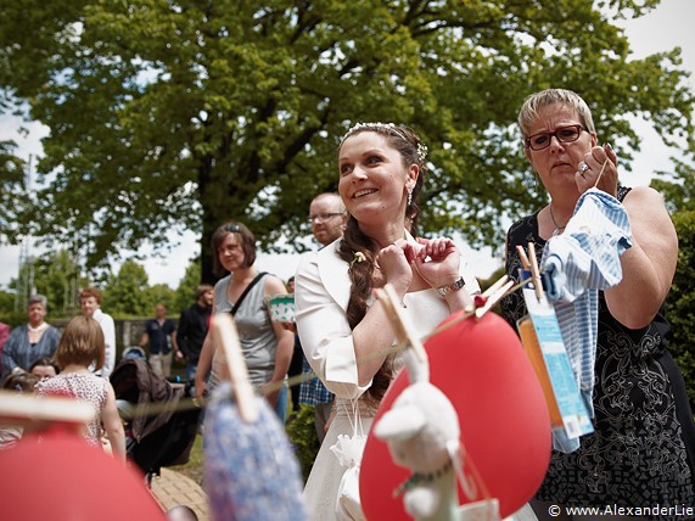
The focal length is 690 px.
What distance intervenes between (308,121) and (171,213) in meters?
4.31

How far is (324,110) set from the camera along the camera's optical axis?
1399 centimetres

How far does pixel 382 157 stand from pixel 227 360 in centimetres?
142

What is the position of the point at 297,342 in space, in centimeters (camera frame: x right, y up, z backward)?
(-47, -78, -655)

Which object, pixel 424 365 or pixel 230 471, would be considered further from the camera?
pixel 424 365

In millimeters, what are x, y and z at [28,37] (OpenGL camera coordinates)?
(-6621, 4639, -14516)

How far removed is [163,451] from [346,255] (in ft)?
12.1

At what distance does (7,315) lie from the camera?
20.9m

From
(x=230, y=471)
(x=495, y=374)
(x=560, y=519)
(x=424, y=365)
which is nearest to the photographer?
(x=230, y=471)

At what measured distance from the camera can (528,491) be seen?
3.98 ft

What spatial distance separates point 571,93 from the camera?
2140 mm

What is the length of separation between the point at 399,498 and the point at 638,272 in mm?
899

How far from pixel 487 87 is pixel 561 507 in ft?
42.5

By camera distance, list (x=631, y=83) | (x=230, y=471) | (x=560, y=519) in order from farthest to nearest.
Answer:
(x=631, y=83) > (x=560, y=519) > (x=230, y=471)

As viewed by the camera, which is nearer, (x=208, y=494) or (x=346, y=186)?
(x=208, y=494)

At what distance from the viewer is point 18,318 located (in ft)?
66.5

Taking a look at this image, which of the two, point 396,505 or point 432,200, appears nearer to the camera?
point 396,505

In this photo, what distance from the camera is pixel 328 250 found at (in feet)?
7.24

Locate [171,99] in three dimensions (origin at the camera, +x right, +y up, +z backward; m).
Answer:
(-3.20, 2.93, -12.63)

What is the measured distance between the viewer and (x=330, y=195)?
5003 millimetres

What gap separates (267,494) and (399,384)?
45 centimetres

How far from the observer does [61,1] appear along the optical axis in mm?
13621

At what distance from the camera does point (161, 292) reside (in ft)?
235
